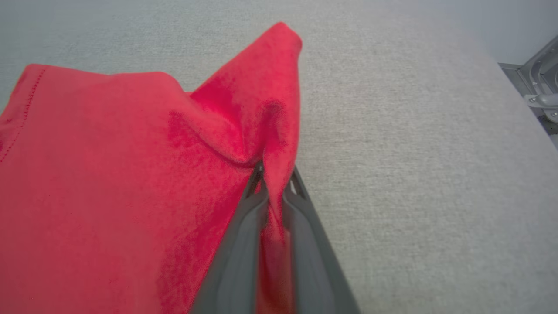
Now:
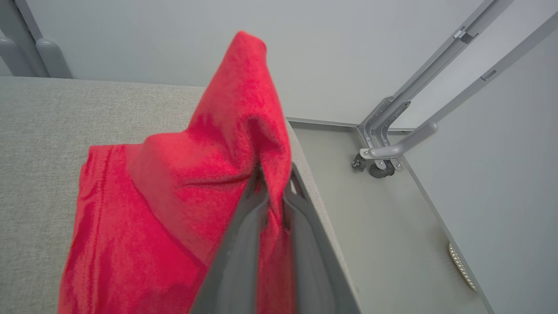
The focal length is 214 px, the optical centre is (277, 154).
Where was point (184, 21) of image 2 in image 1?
out of view
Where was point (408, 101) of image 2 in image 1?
out of view
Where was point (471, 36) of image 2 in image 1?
out of view
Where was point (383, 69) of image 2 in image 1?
out of view
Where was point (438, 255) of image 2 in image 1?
out of view
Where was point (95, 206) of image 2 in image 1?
moved
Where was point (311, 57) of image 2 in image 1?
out of view
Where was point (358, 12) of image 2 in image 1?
out of view
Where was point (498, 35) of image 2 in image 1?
out of view
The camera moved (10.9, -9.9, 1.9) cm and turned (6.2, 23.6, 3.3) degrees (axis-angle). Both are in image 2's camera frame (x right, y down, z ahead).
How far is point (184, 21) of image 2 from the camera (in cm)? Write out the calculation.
In image 1: out of view, so can't triangulate
Depth ≈ 44.1 cm
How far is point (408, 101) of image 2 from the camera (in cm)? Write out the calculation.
In image 1: out of view, so can't triangulate
Depth ≈ 76.8 cm
